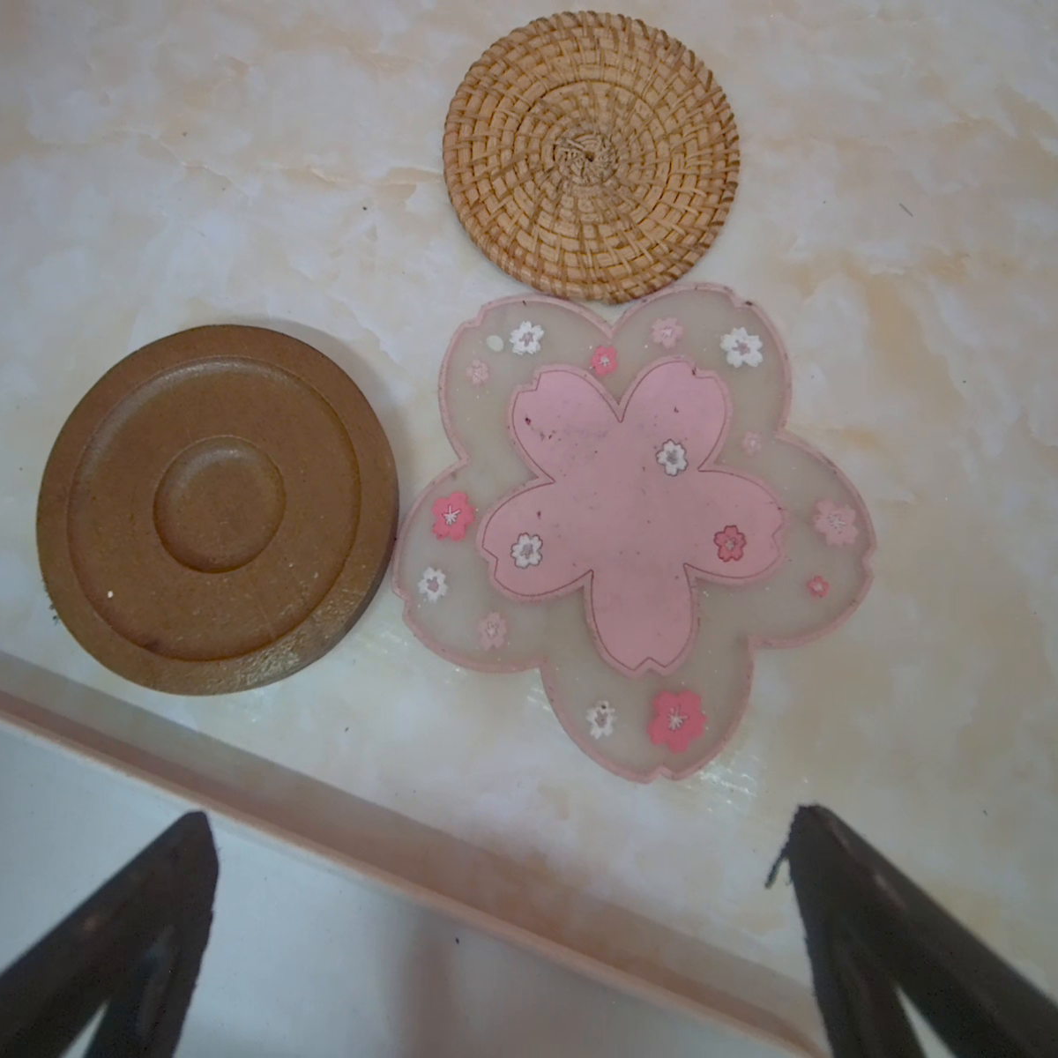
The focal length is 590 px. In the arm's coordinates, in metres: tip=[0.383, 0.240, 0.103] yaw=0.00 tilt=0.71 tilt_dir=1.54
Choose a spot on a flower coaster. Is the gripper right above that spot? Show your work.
Flower coaster: pixel (637, 538)
Where the gripper would land: (492, 765)
Gap right in the picture ≈ 0.048 m
Gap up in the picture ≈ 0.066 m
Picture right, in the arm's axes = (cos(yaw), sin(yaw)) = (cos(0.00), sin(0.00)) = (1.000, 0.000)
Picture up, in the arm's axes = (-sin(yaw), cos(yaw)) = (0.000, 1.000)
Move = gap right × picture right + gap up × picture up = 0.048 × (1.000, 0.000) + 0.066 × (0.000, 1.000) = (0.048, 0.066) m
Target = tip + move = (0.383, 0.240) + (0.048, 0.066) = (0.431, 0.306) m
Length of the move = √(0.048² + 0.066²) = 0.082 m
Lined up (within 0.02 m)? 0.082 ≥ 0.02, so no
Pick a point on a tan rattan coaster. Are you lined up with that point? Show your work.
Tan rattan coaster: pixel (591, 148)
Where the gripper would land: (492, 765)
Gap right in the picture ≈ 0.035 m
Gap up in the picture ≈ 0.201 m
Picture right, in the arm's axes = (cos(yaw), sin(yaw)) = (cos(0.00), sin(0.00)) = (1.000, 0.000)
Picture up, in the arm's axes = (-sin(yaw), cos(yaw)) = (0.000, 1.000)
Move = gap right × picture right + gap up × picture up = 0.035 × (1.000, 0.000) + 0.201 × (0.000, 1.000) = (0.035, 0.201) m
Target = tip + move = (0.383, 0.240) + (0.035, 0.201) = (0.418, 0.441) m
Length of the move = √(0.035² + 0.201²) = 0.204 m
Lined up (within 0.02 m)? 0.204 ≥ 0.02, so no
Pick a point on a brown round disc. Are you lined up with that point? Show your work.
Brown round disc: pixel (220, 487)
Where the gripper would land: (492, 765)
Gap right in the picture ≈ -0.088 m
Gap up in the picture ≈ 0.080 m
Picture right, in the arm's axes = (cos(yaw), sin(yaw)) = (cos(0.00), sin(0.00)) = (1.000, 0.000)
Picture up, in the arm's axes = (-sin(yaw), cos(yaw)) = (0.000, 1.000)
Move = gap right × picture right + gap up × picture up = -0.088 × (1.000, 0.000) + 0.080 × (0.000, 1.000) = (-0.088, 0.080) m
Target = tip + move = (0.383, 0.240) + (-0.088, 0.080) = (0.295, 0.320) m
Length of the move = √((-0.088)² + 0.080²) = 0.119 m
Lined up (within 0.02 m)? 0.119 ≥ 0.02, so no
